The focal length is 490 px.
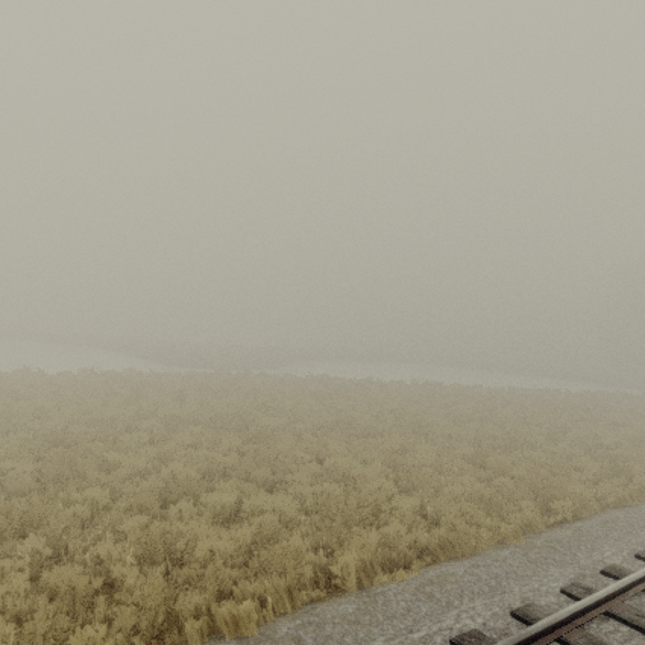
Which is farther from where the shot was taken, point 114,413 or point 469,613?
point 114,413

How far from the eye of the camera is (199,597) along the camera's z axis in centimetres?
557

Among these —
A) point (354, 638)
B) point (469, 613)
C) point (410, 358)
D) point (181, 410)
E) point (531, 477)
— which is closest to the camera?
point (354, 638)

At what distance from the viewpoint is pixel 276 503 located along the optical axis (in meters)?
8.53

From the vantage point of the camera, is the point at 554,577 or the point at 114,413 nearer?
the point at 554,577

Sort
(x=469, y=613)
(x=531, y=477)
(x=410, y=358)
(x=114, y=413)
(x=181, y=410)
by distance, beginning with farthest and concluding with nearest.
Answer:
(x=410, y=358)
(x=181, y=410)
(x=114, y=413)
(x=531, y=477)
(x=469, y=613)

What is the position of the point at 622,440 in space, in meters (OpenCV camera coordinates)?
(11.21, 4.56, 18.09)

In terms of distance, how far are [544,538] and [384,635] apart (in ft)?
14.7

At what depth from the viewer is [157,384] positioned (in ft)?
76.2

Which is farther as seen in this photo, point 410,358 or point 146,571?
point 410,358

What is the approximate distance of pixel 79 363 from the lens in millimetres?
34928

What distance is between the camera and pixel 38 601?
5.33 meters

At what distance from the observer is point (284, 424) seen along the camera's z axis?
1535 centimetres

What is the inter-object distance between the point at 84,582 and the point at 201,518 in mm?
2409

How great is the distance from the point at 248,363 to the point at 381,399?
62.2 feet

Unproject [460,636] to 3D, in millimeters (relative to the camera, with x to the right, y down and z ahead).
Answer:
(1443, 3305, 4755)

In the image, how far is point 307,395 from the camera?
22.8m

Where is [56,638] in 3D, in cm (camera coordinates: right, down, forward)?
(-282, 337, 470)

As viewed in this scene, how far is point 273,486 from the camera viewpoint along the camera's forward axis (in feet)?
36.0

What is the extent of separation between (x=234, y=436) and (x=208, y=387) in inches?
379
